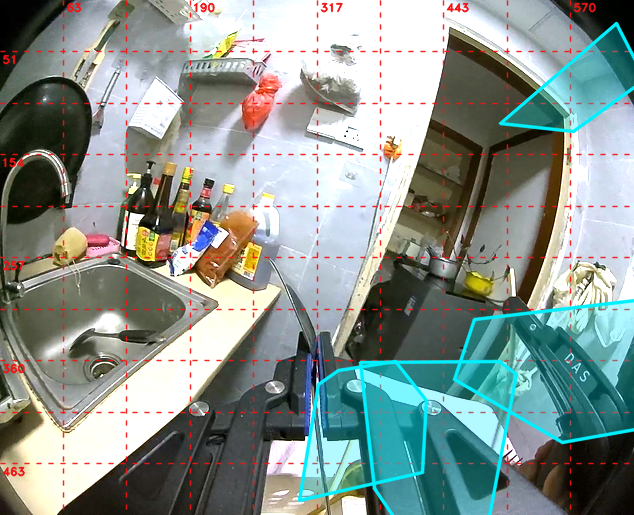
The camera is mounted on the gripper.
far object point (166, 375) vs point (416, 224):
point (416, 224)
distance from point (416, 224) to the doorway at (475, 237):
53.3 cm
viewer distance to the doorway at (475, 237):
153.3 cm
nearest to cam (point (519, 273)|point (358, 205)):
point (358, 205)
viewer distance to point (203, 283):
56.5 cm
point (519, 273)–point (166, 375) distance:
148.4 cm
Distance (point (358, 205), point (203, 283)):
46.0 cm
